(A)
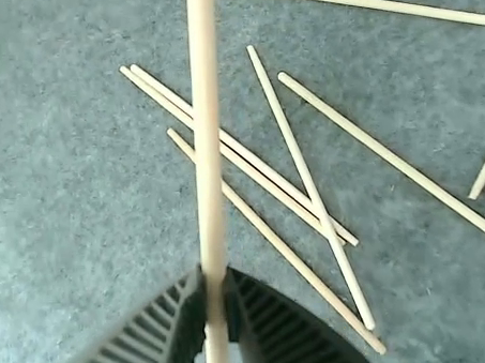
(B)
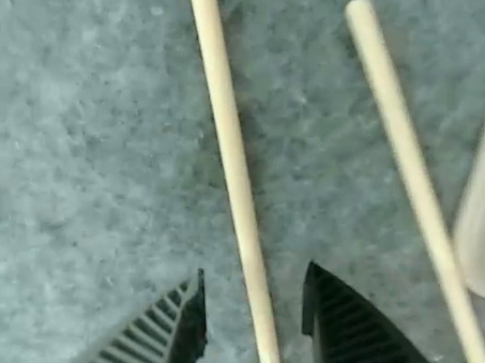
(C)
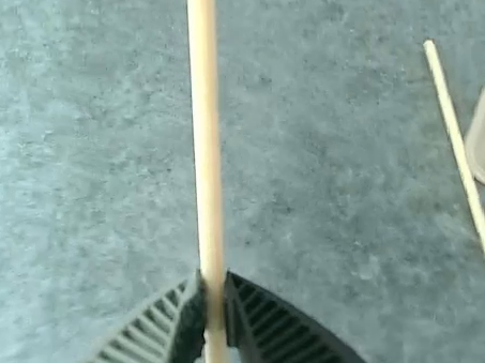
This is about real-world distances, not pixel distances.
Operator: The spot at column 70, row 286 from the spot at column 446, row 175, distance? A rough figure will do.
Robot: Around 217 mm.
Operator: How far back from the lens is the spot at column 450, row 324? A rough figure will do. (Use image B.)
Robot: I'd estimate 143 mm.
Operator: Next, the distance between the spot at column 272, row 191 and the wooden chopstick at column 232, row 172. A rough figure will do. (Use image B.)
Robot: Straight line: 12 mm.
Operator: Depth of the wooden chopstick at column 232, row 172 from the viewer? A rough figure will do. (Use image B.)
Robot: Estimated at 128 mm.
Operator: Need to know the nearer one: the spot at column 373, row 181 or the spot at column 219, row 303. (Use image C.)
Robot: The spot at column 219, row 303 is the nearer one.
